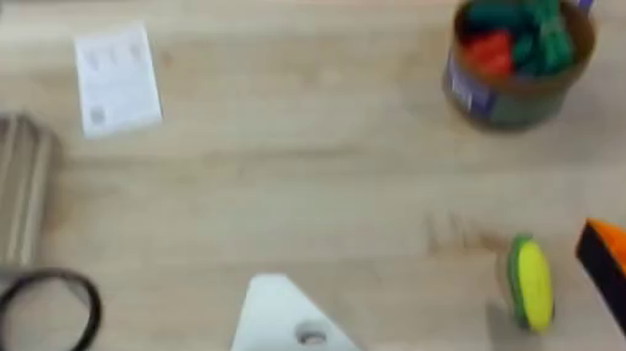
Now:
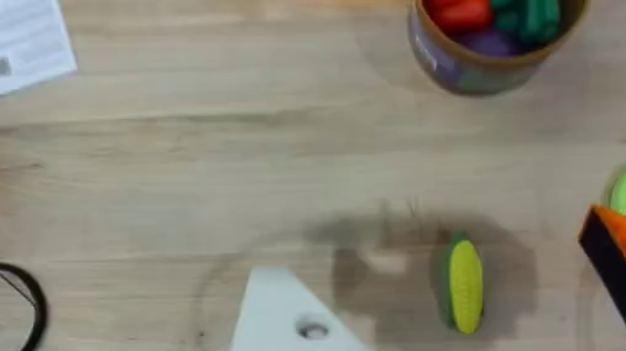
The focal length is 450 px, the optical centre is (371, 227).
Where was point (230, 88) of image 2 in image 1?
[289, 128]
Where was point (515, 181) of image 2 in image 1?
[548, 198]
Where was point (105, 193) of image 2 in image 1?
[172, 212]
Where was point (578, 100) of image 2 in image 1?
[598, 133]
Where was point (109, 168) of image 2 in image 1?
[178, 191]
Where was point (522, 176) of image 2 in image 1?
[555, 194]
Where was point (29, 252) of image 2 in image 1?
[96, 262]
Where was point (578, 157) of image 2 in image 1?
[605, 178]
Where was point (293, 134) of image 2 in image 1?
[344, 162]
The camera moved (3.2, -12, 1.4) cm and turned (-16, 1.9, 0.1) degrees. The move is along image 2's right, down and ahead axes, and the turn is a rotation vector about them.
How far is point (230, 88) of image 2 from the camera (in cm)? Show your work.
Same point in image 1: (289, 128)
Lens distortion: small
Corrected for the turn = (289, 128) rotated by (16, -1.9, -0.1) degrees = (263, -18)
Parallax in y = -18 − 88 = -106 px
Pixels from centre = -18 − 227 = -245 px
Depth = (focal length × move down − pixels from centre × move ahead) ÷ parallax = (450 × (-12) − (-245) × 1.4) ÷ (-106) = (-5400 − (-343)) ÷ (-106) = -5057 ÷ (-106) = 47.7 cm
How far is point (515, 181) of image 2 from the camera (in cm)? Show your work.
Same point in image 1: (548, 198)
Lens distortion: small
Corrected for the turn = (548, 198) rotated by (16, -1.9, -0.1) degrees = (541, 67)
Parallax in y = 67 − 181 = -114 px
Pixels from centre = 67 − 227 = -160 px
Depth = (focal length × move down − pixels from centre × move ahead) ÷ parallax = (450 × (-12) − (-160) × 1.4) ÷ (-114) = (-5400 − (-224)) ÷ (-114) = -5176 ÷ (-114) = 45.4 cm
